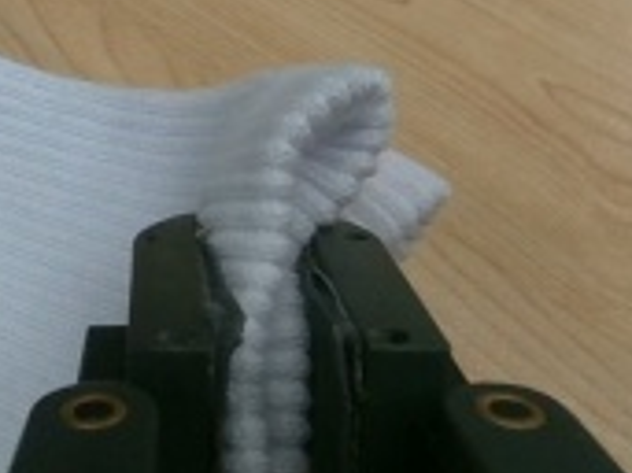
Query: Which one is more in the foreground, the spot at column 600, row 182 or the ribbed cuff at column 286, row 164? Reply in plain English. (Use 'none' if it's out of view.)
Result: the ribbed cuff at column 286, row 164
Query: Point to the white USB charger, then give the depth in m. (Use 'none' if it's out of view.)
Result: none
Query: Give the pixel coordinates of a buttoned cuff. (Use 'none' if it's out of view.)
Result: none
